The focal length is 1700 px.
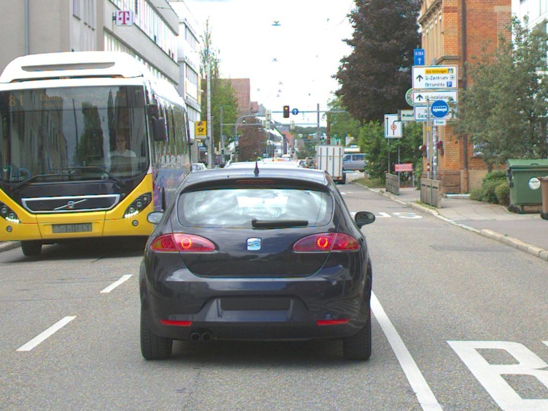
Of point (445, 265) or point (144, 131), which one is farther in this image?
point (144, 131)

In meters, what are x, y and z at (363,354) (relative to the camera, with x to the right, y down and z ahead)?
(0.64, 1.05, 12.12)

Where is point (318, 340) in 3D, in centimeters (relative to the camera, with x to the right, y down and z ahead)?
(31, 94, 1192)

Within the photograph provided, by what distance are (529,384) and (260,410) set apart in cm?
226

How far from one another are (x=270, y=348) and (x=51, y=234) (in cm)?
1585

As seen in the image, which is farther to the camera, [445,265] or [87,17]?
[87,17]

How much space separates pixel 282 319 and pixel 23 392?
183 centimetres

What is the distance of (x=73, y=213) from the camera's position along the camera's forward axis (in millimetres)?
27422

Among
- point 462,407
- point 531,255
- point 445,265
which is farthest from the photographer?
point 531,255

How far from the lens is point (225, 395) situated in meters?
11.0

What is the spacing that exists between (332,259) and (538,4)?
1856 inches

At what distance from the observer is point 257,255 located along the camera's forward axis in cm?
1190

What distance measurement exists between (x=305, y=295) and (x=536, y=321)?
16.2 feet

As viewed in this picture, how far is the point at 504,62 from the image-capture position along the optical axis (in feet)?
172

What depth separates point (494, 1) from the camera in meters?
65.1

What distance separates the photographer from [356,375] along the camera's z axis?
12.1m

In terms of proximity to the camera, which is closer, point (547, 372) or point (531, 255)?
point (547, 372)

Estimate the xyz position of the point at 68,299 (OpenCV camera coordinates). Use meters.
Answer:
(-2.29, 1.05, 19.04)

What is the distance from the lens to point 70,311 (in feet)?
58.0

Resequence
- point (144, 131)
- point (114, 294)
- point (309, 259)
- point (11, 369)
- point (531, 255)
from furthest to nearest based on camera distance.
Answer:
point (144, 131), point (531, 255), point (114, 294), point (11, 369), point (309, 259)

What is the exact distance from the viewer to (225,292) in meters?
11.8

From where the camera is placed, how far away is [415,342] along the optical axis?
46.6ft

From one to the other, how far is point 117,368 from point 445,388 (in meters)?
2.54
